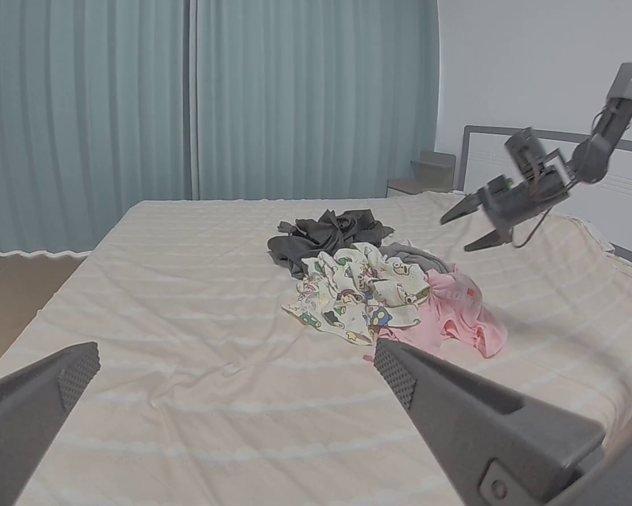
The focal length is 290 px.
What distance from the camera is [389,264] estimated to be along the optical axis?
63.8 cm

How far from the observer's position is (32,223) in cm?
126.8

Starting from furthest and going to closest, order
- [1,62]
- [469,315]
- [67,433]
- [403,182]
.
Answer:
1. [403,182]
2. [1,62]
3. [469,315]
4. [67,433]

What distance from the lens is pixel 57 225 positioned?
1.344m

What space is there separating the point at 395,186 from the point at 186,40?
1667 mm

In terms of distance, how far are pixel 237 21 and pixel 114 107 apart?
0.869m

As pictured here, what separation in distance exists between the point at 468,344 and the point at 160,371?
0.551 metres

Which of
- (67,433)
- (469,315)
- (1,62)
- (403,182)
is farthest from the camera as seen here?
(403,182)

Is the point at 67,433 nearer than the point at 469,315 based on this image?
Yes

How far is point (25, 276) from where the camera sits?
114.5 cm

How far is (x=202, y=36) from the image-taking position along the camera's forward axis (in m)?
1.242

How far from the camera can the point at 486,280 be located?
80.7 cm

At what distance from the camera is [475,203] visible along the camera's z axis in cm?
49.4

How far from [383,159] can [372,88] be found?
0.487 metres

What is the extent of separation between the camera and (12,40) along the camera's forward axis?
78.5cm

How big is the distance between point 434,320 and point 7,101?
220.4 centimetres

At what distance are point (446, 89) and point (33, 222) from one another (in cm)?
293.3

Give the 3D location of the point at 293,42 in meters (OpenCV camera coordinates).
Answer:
(-0.070, -1.206, 1.451)

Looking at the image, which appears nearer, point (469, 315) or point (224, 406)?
point (224, 406)

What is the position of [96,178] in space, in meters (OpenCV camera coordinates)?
(-1.243, -0.400, 1.333)

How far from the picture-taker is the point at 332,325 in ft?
1.927

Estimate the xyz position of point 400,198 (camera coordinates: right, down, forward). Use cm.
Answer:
(49.1, -29.8, 170.4)
